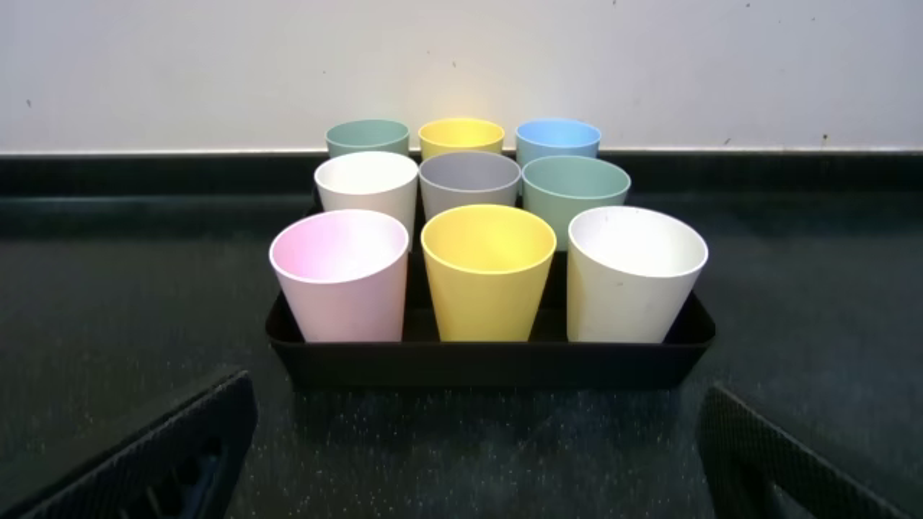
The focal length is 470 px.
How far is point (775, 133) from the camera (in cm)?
46.7
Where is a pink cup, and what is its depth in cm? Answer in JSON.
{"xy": [338, 253], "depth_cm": 29.4}
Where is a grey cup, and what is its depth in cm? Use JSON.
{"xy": [466, 178], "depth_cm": 36.7}
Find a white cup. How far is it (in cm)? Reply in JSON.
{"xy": [636, 251], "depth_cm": 28.8}
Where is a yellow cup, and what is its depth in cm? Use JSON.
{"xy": [488, 242], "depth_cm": 29.9}
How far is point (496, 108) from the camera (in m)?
0.453
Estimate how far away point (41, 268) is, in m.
0.389
